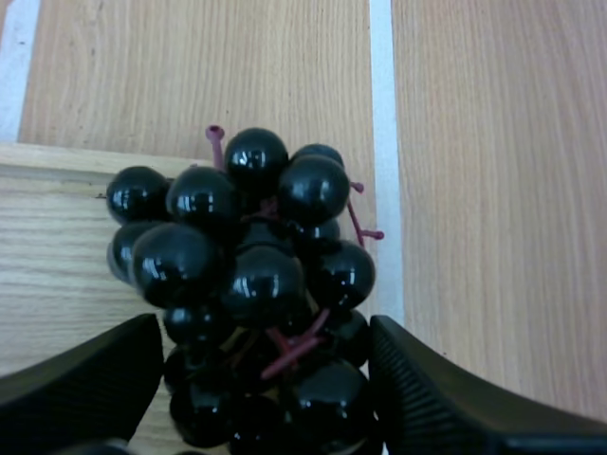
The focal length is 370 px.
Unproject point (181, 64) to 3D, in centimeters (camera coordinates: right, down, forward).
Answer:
(-5.5, -7.3, 16.1)

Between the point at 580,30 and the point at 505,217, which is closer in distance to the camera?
the point at 505,217

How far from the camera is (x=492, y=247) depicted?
169 mm

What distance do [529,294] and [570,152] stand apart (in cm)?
7.7

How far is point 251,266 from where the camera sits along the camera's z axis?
0.08 meters

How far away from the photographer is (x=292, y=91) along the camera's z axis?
0.17 metres

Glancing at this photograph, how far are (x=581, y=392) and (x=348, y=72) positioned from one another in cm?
18.0

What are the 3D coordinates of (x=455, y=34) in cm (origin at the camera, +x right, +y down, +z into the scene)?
(7.6, -10.0, 18.6)

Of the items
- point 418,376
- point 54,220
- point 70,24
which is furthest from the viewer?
point 70,24

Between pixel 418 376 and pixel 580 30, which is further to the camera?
pixel 580 30

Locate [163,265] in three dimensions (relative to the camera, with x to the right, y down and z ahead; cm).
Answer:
(-3.2, 0.8, 8.2)

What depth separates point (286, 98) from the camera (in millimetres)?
166

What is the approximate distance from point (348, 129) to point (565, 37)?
5.35 inches

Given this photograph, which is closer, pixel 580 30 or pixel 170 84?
pixel 170 84

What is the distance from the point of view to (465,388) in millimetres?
69

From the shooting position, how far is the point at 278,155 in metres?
0.10

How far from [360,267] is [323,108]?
0.10m

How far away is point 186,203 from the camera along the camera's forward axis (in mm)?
89

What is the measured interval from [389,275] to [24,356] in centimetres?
13.9

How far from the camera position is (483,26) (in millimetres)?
189

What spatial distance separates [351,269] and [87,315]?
0.322ft

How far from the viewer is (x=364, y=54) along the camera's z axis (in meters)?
0.18

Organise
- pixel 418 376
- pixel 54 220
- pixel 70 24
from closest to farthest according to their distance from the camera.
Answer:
pixel 418 376 → pixel 54 220 → pixel 70 24
